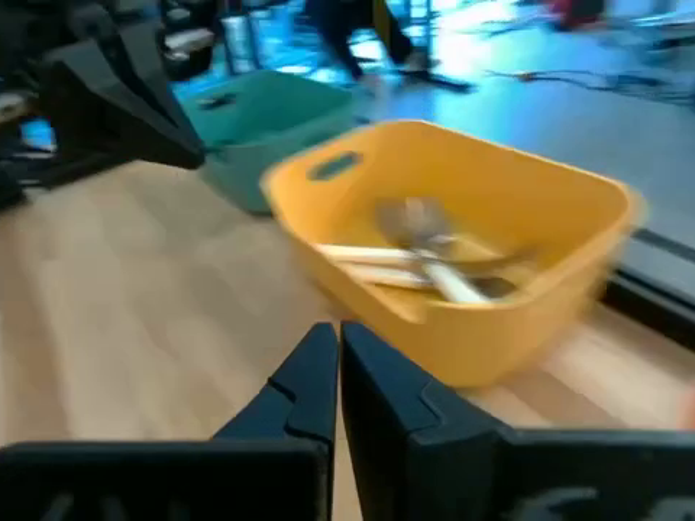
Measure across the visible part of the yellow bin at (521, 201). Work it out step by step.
True span ~ 20.6 cm
Opposite edges: (336, 139), (576, 316)
Apparent span = sqrt((576 - 336)**2 + (316 - 139)**2) = 298 px
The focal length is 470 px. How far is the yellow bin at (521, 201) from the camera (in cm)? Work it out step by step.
Distance from the camera = focal length * true span / apparent span = 470 * 20.6 / 298 = 32.5 cm
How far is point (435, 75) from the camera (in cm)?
315.4
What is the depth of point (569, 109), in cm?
244.4
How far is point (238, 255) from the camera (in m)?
0.401
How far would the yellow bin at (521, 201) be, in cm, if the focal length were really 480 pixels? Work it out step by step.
Distance from the camera = focal length * true span / apparent span = 480 * 20.6 / 298 = 33.2 cm
